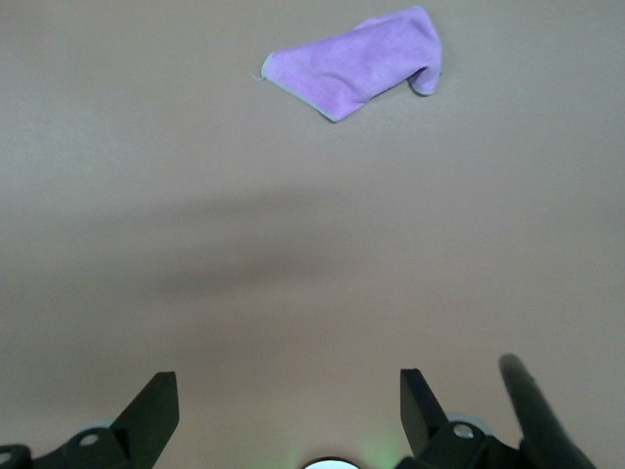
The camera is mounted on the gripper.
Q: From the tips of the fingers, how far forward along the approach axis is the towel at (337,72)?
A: 37.1 cm forward.
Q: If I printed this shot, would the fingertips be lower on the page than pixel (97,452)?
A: No.
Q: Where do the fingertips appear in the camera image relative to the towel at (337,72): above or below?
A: In the camera image, the fingertips are below the towel at (337,72).
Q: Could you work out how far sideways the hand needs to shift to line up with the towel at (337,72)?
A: Looks like 4.5 cm to the right.
